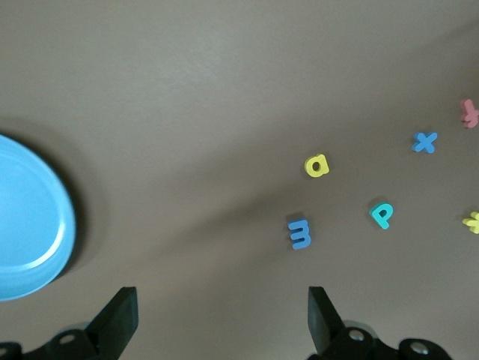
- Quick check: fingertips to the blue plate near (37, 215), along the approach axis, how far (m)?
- About 0.164 m, forward only.
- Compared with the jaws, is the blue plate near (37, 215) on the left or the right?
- The blue plate near (37, 215)? left.
